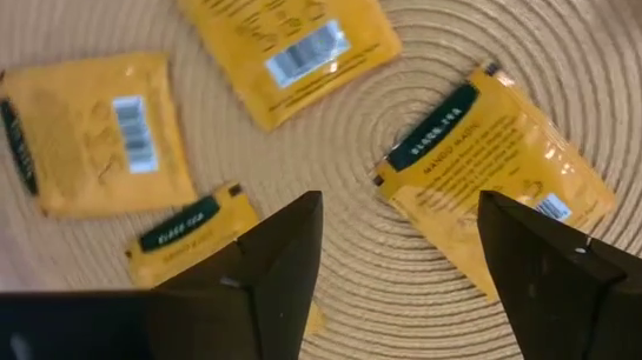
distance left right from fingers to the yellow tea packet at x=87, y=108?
13 cm to the left.
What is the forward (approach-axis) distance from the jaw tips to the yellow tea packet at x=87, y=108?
5 cm.
